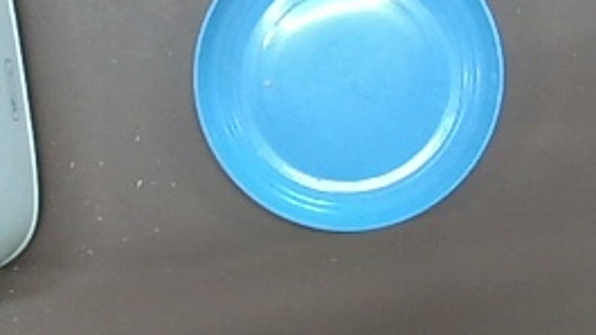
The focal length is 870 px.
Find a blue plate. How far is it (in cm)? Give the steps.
Position in the image: (349, 48)
Opposite edges: (196, 76), (502, 76)
Size in pixels = 502 - 196 = 306 px
True size ≈ 19.6 cm
Distance from the camera = focal length × true size / size in pixels = 870 × 19.6 / 306 = 55.7 cm
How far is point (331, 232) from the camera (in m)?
0.595
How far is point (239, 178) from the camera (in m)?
0.564
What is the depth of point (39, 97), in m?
0.577
